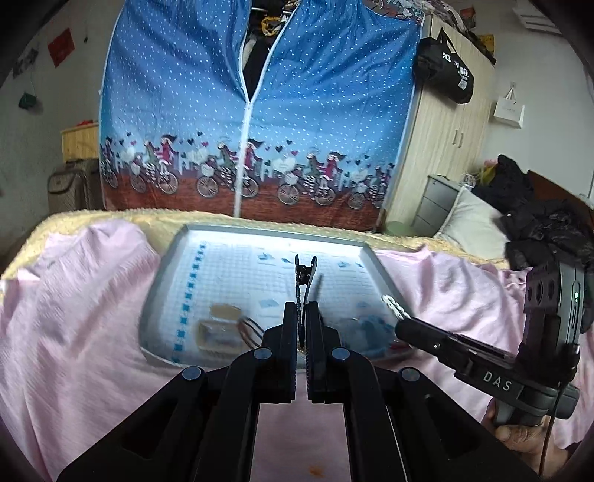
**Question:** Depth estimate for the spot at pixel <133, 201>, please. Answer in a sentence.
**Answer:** From the lens, the spot at pixel <133, 201> is about 87.5 cm away.

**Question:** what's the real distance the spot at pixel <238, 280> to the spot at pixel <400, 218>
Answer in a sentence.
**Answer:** The actual distance between the spot at pixel <238, 280> and the spot at pixel <400, 218> is close to 121.5 cm.

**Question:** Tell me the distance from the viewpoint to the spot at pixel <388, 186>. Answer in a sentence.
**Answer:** The spot at pixel <388, 186> has a depth from the camera of 114.5 cm.

